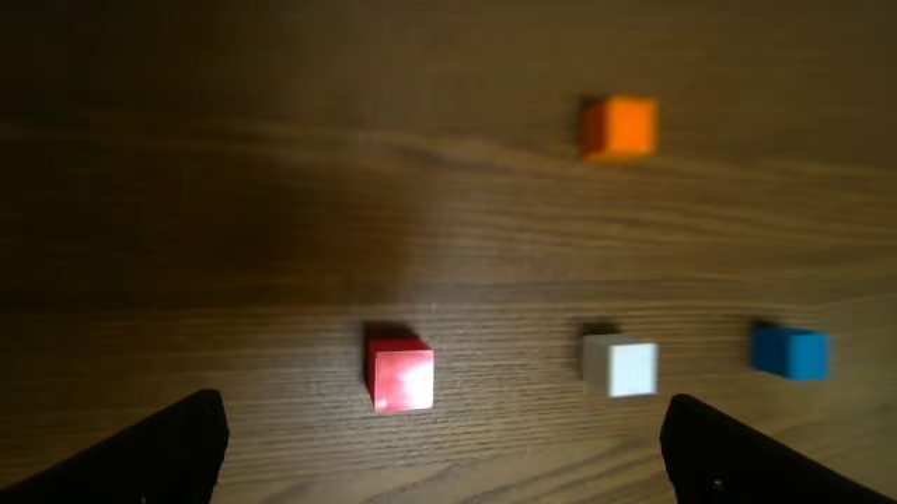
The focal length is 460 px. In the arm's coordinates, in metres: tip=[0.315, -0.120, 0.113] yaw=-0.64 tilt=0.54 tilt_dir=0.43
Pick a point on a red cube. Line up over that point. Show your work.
Red cube: at (400, 357)
Spot straight below the gripper: (371, 327)
Offset right in the image ~ 0.009 m
Offset up in the image ~ -0.009 m
Image right, in the arm's axes = (cos(yaw), sin(yaw)) = (cos(-0.64), sin(-0.64)) = (0.802, -0.597)
Image up, in the arm's axes = (-sin(yaw), cos(yaw)) = (0.597, 0.802)
Move = offset right * image right + offset up * image up = 0.009 * (0.802, -0.597) + (-0.009) * (0.597, 0.802) = (0.002, -0.013) m
Goal = tip + move = (0.315, -0.120) + (0.002, -0.013) = (0.317, -0.133) m
Distance to move = sqrt(0.002**2 + (-0.013)**2) = 0.013 m
Lined up to begin with (within 0.02 m)? 0.013 < 0.02, so yes
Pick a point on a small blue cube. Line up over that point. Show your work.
Small blue cube: at (789, 350)
Spot straight below the gripper: (371, 327)
Offset right in the image ~ 0.235 m
Offset up in the image ~ -0.012 m
Image right, in the arm's axes = (cos(yaw), sin(yaw)) = (cos(-0.64), sin(-0.64)) = (0.802, -0.597)
Image up, in the arm's axes = (-sin(yaw), cos(yaw)) = (0.597, 0.802)
Move = offset right * image right + offset up * image up = 0.235 * (0.802, -0.597) + (-0.012) * (0.597, 0.802) = (0.181, -0.150) m
Goal = tip + move = (0.315, -0.120) + (0.181, -0.150) = (0.496, -0.270) m
Distance to move = sqrt(0.181**2 + (-0.150)**2) = 0.235 m
Lined up to begin with (within 0.02 m)? 0.235 >= 0.02, so no
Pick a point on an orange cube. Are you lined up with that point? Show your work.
Orange cube: at (621, 118)
Spot straight below the gripper: (371, 327)
Offset right in the image ~ 0.115 m
Offset up in the image ~ 0.105 m
Image right, in the arm's axes = (cos(yaw), sin(yaw)) = (cos(-0.64), sin(-0.64)) = (0.802, -0.597)
Image up, in the arm's axes = (-sin(yaw), cos(yaw)) = (0.597, 0.802)
Move = offset right * image right + offset up * image up = 0.115 * (0.802, -0.597) + 0.105 * (0.597, 0.802) = (0.155, 0.016) m
Goal = tip + move = (0.315, -0.120) + (0.155, 0.016) = (0.470, -0.104) m
Distance to move = sqrt(0.155**2 + 0.016**2) = 0.156 m
Lined up (within 0.02 m)? 0.156 >= 0.02, so no
